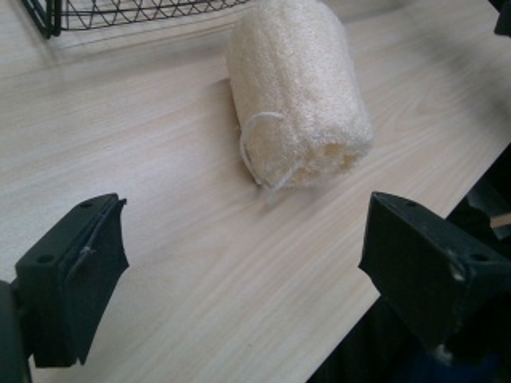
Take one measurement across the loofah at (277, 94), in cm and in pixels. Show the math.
Actual span ≈ 5.8 cm
Edge pixels: (234, 102), (356, 82)
Apparent span = √((356 - 234)² + (102 - 82)²) = 124 px
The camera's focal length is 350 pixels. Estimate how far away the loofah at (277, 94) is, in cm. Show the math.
Depth = focal length · actual span / apparent span = 350 · 5.8 / 124 = 16.4 cm
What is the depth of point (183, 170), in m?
0.178
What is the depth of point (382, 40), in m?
0.314
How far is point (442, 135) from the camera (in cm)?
28.8
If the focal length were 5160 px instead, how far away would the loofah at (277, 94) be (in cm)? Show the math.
Depth = focal length · actual span / apparent span = 5160 · 5.8 / 124 = 241.4 cm
